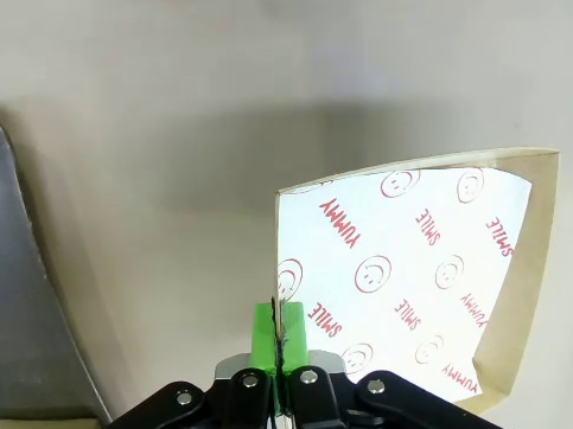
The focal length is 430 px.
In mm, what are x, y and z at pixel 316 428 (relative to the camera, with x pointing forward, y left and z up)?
(81, -6, -44)

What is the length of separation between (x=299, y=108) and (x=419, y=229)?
123 millimetres

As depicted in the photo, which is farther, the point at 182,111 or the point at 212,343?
the point at 212,343

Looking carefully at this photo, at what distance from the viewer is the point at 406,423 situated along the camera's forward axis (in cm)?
8.6

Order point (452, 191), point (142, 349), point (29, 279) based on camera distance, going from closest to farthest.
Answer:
1. point (452, 191)
2. point (29, 279)
3. point (142, 349)

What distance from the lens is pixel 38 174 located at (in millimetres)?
243

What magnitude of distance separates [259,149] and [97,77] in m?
0.108

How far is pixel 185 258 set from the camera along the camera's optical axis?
270mm

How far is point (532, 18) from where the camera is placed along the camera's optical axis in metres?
0.245

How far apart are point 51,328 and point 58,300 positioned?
25mm

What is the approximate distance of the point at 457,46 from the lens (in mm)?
247

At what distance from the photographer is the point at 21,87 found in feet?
0.739

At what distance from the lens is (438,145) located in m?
0.266

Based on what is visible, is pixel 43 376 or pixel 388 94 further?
pixel 43 376

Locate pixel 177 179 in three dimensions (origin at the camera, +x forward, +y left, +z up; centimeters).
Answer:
(25.4, 6.6, 2.1)

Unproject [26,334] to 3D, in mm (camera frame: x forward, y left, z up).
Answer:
(271, 193, -91)

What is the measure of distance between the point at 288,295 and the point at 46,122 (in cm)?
19.0

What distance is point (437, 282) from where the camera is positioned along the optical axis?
0.553 feet

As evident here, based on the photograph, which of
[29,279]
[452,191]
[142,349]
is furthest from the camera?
[142,349]

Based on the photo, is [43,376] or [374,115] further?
[43,376]

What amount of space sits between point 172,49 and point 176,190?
8.5 centimetres

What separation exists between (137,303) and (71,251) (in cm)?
5.7

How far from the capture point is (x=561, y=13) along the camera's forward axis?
24.5 centimetres
